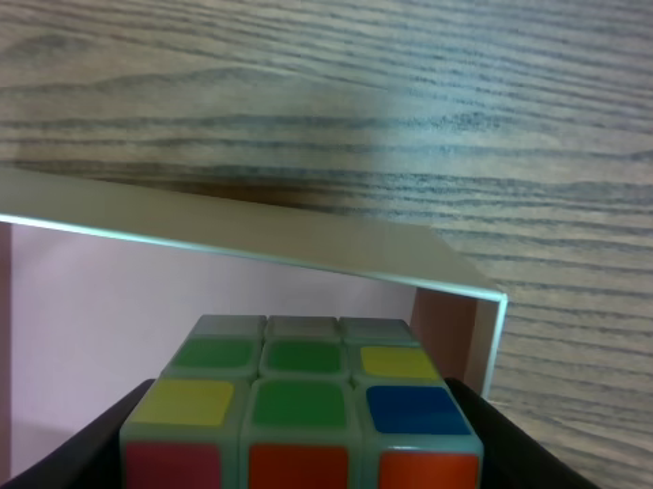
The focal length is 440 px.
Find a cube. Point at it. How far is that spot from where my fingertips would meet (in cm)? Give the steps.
Where the fingertips would meet: at (295, 404), depth ≈ 9.5 cm
Cube: at (298, 432), depth ≈ 6.7 cm
Forward = object depth - fingertip depth = 6.7 - 9.5 = -2.8 cm
Right of the fingertips ≈ 0.0 cm
Down from the fingertips ≈ -0.6 cm
Distance = √(forward² + right² + down²) = √((-2.8)² + 0.0² + (-0.6)²) = 2.9 cm
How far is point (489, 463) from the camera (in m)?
0.066
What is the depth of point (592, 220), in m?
0.175
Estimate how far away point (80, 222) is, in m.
0.103
